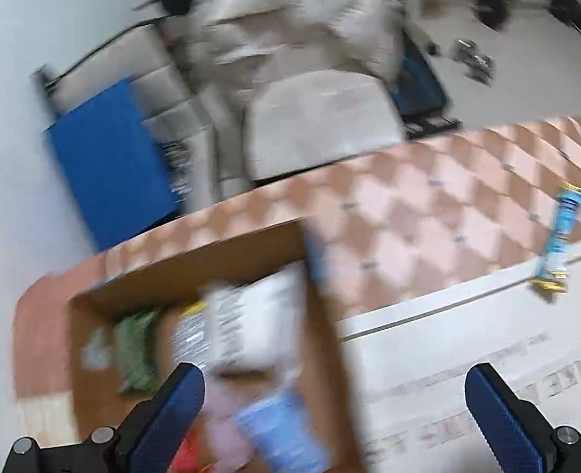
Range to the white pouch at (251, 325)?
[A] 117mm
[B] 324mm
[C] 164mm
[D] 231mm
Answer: [B]
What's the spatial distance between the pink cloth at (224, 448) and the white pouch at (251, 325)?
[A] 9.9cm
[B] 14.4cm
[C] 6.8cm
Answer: [B]
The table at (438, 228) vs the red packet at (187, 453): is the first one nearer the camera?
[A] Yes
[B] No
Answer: [B]
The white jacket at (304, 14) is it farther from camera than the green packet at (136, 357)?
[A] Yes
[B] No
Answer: [A]
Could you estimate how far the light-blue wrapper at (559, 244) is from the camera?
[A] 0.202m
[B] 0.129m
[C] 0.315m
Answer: [C]
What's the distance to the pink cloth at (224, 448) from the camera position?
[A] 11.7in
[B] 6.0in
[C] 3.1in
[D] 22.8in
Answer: [A]
